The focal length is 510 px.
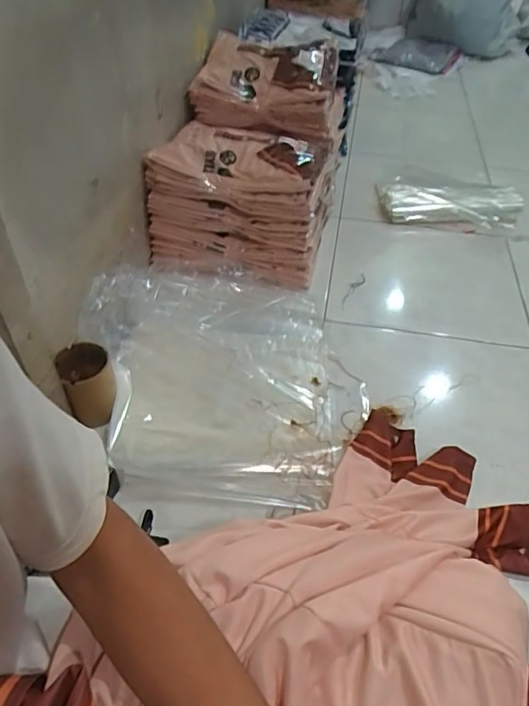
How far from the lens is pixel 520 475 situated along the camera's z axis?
29.73 inches

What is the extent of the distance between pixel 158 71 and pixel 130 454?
0.732m

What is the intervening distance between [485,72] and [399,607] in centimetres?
232.4

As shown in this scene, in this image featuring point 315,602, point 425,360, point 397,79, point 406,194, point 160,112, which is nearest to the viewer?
point 315,602

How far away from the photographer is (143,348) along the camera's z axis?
2.926 feet

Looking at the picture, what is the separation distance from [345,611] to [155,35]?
988 mm

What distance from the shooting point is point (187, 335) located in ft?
2.965

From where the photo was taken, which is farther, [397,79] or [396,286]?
[397,79]

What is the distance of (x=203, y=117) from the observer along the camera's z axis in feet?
3.815

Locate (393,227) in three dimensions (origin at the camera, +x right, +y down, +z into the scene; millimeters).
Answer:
(317, -310, 1267)

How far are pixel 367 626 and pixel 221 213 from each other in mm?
777

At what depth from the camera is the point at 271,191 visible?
3.132 feet

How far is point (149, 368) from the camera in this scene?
870 mm

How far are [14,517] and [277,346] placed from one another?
63.9 cm

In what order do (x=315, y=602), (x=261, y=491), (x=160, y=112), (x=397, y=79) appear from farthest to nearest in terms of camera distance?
(x=397, y=79), (x=160, y=112), (x=261, y=491), (x=315, y=602)

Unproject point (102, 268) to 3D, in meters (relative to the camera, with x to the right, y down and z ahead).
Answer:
(-0.272, -0.141, 0.862)

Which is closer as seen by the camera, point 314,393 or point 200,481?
point 200,481

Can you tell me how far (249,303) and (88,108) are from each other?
40.8 cm

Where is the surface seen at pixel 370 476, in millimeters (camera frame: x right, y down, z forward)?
(153, 177, 740)

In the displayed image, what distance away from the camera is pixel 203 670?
0.373 m

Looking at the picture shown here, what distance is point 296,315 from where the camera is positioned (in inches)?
38.42

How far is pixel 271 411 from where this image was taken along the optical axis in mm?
809

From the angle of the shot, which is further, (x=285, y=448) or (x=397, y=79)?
(x=397, y=79)
